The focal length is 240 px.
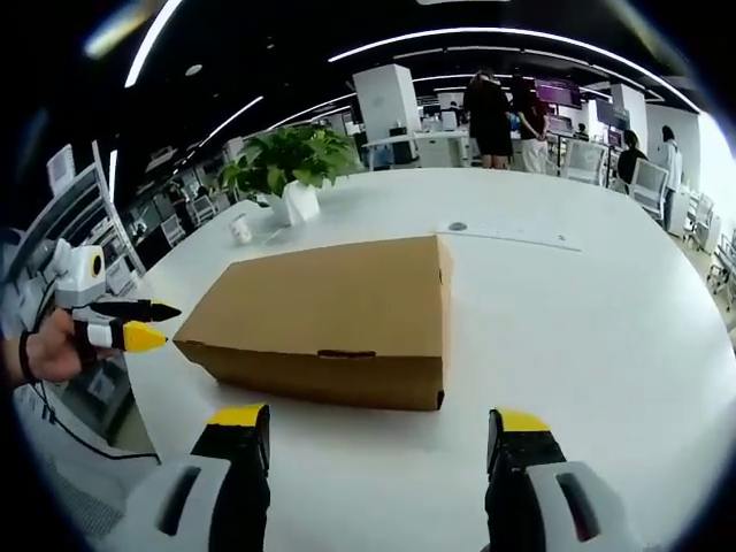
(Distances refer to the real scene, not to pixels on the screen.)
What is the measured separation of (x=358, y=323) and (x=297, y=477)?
154 mm

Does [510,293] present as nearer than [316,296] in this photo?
No

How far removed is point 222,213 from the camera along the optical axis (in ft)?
4.565

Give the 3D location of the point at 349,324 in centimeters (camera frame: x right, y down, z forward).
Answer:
(-2.0, 2.0, 17.1)

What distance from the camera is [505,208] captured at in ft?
1.596

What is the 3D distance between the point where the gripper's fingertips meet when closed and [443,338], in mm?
45

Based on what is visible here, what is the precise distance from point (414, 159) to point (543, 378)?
492.5 cm

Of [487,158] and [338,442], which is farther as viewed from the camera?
[487,158]

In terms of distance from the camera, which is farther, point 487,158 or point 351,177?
point 487,158

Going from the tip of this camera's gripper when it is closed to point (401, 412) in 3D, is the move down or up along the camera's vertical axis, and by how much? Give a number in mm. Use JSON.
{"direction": "down", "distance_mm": 50}

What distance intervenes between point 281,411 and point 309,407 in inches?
1.37

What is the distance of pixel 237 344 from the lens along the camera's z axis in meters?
0.180

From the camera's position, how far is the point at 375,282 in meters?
0.204

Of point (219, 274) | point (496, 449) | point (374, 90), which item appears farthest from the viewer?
point (374, 90)

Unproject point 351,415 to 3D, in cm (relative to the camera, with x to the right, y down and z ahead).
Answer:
(-2.5, 11.2, 21.0)

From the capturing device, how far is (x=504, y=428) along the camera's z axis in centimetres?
7.7

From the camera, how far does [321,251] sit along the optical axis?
0.272m

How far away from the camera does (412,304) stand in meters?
0.174

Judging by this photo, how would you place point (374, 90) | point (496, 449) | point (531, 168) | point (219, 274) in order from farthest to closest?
point (374, 90) → point (531, 168) → point (219, 274) → point (496, 449)

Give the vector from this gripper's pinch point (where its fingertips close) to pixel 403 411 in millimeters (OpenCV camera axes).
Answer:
(12, 49, 76)

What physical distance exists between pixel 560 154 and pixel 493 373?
3517mm

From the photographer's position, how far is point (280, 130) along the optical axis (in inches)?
17.89

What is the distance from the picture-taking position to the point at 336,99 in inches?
172.50

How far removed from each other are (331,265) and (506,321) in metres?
0.206

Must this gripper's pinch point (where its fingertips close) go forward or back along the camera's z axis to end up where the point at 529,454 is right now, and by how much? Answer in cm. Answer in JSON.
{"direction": "back", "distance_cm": 7.2}

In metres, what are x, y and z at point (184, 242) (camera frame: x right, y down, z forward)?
(-1.177, -0.334, 1.113)

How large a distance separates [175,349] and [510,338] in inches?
21.51
